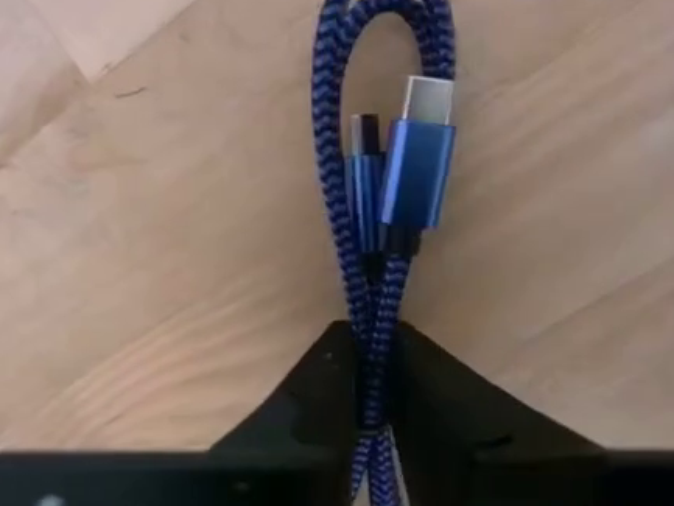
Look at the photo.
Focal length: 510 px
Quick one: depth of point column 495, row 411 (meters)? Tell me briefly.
The range from the camera to point column 495, row 411 is 0.066 meters.
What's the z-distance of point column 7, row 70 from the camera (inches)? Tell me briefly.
In this image, the depth of point column 7, row 70 is roughly 3.8 inches.
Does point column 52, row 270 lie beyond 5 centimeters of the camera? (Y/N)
Y.
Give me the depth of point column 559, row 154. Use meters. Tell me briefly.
The depth of point column 559, row 154 is 0.099 meters.
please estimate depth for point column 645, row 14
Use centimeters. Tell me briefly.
The camera is separated from point column 645, row 14 by 9.2 centimeters.
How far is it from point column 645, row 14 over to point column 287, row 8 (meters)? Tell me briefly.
Point column 287, row 8 lies at a distance from point column 645, row 14 of about 0.064 meters.
